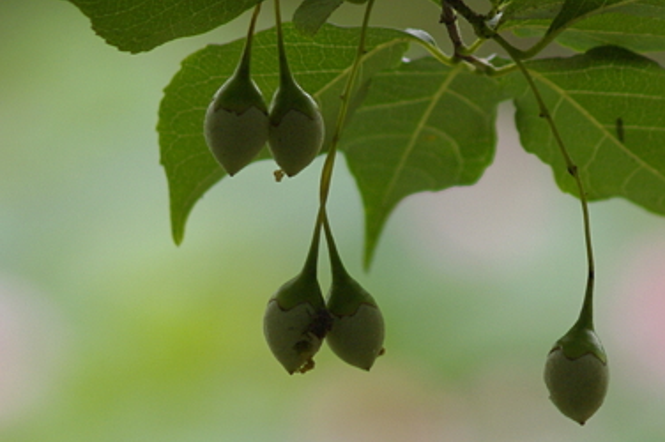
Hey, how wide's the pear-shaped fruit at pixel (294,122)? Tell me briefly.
It's about 0.8cm across.

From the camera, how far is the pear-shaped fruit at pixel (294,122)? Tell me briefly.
Approximately 35.9cm.

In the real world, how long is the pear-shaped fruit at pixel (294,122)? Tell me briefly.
Estimated 2.0cm.

